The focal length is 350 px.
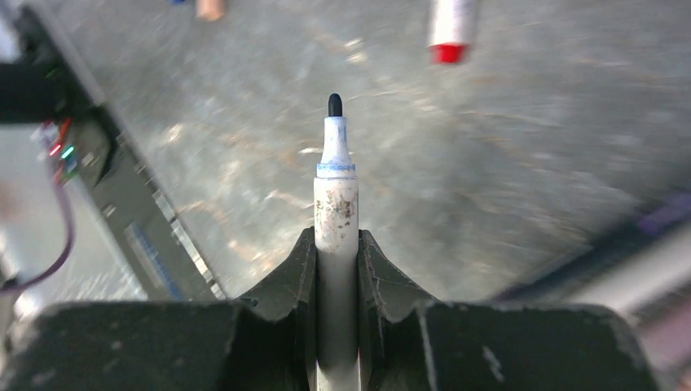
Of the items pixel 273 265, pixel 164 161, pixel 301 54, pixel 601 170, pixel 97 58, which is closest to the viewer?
pixel 601 170

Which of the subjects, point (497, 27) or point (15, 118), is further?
point (15, 118)

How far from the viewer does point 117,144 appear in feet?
1.07

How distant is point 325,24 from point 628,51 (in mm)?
130

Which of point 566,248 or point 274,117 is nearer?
point 566,248

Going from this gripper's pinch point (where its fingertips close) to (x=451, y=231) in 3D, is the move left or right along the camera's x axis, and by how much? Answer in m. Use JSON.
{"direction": "right", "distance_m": 0.053}

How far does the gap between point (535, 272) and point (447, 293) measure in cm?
4.3

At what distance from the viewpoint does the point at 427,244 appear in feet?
0.58

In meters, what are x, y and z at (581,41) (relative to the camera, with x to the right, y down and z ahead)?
(0.086, -0.056, 0.126)

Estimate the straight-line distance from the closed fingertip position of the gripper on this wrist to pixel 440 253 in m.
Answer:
0.06

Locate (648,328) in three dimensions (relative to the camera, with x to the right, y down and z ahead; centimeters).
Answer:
(11.5, 5.0, 13.2)

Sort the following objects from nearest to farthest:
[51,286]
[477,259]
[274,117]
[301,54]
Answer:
[477,259] → [301,54] → [274,117] → [51,286]

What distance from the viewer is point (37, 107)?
0.33 metres

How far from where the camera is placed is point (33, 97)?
32.3 cm

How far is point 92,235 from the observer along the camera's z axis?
40.2cm

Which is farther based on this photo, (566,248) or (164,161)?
(164,161)

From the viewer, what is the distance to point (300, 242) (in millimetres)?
125

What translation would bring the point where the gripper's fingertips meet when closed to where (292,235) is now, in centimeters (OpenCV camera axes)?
(-3.1, 0.9, 7.9)

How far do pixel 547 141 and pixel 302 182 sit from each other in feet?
0.43

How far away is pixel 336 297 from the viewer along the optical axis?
0.11 metres

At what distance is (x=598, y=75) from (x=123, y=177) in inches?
14.44

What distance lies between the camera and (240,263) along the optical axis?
26.5 cm

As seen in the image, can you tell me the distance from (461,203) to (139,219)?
0.989ft

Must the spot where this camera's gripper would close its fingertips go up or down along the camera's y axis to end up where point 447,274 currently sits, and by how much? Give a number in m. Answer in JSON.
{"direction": "down", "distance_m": 0.022}

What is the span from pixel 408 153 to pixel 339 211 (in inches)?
2.94

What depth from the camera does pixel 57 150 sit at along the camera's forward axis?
385 millimetres

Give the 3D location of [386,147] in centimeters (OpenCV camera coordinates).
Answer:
(2.2, -2.5, 17.8)
